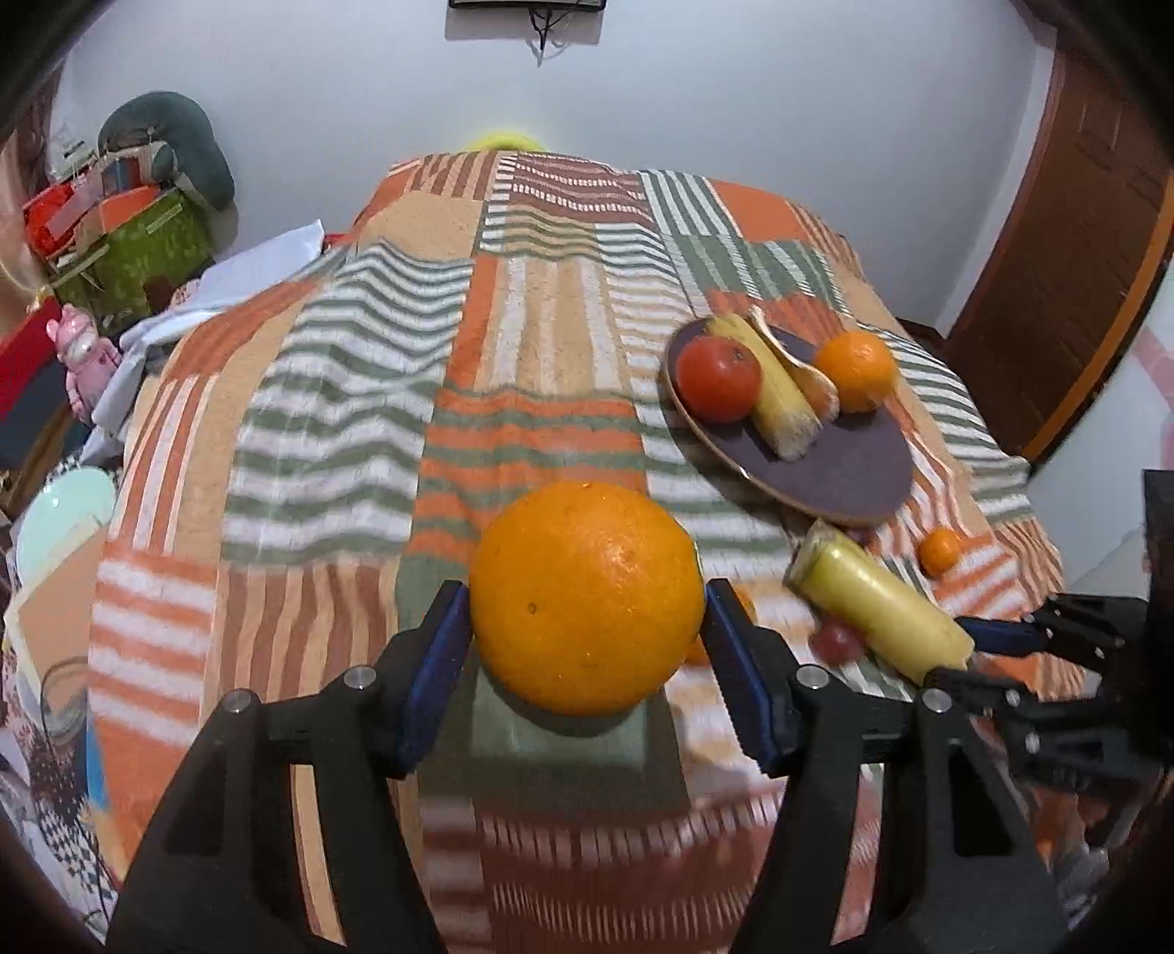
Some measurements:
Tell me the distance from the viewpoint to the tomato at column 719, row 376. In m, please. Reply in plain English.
The distance from the camera to the tomato at column 719, row 376 is 0.230 m.
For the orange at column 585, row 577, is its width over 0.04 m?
yes
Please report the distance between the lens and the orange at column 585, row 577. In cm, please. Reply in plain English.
Measured from the camera, the orange at column 585, row 577 is 9.7 cm away.
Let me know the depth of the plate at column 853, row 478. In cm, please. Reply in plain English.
The depth of the plate at column 853, row 478 is 25.7 cm.
